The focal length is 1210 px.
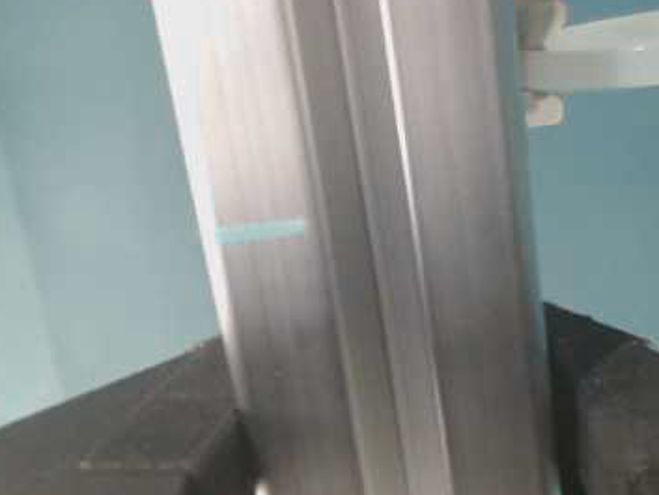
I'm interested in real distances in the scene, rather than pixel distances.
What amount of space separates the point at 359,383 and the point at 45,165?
0.390 metres

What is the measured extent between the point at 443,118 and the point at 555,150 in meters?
0.361

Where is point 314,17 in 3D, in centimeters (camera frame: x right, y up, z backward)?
(-0.1, 1.9, -10.1)

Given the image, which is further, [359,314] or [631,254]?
[631,254]

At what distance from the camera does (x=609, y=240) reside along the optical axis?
465 mm

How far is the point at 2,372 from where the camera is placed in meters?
0.510

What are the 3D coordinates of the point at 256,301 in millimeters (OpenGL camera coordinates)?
(-6, -5, -107)

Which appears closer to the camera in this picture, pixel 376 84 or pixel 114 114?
pixel 376 84

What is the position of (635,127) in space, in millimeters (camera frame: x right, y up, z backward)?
(114, 45, -448)

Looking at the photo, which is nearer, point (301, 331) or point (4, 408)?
point (301, 331)

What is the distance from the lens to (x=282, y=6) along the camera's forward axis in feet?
0.328

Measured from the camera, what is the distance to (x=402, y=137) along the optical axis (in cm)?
10.3

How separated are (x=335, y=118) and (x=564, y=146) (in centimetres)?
36.2

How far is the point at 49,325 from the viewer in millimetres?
501

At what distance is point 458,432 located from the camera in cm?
10.9

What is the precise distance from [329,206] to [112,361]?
414 millimetres

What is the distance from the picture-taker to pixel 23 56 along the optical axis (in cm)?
46.6

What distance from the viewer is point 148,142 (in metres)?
0.473

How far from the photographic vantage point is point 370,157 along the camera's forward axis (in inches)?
4.07
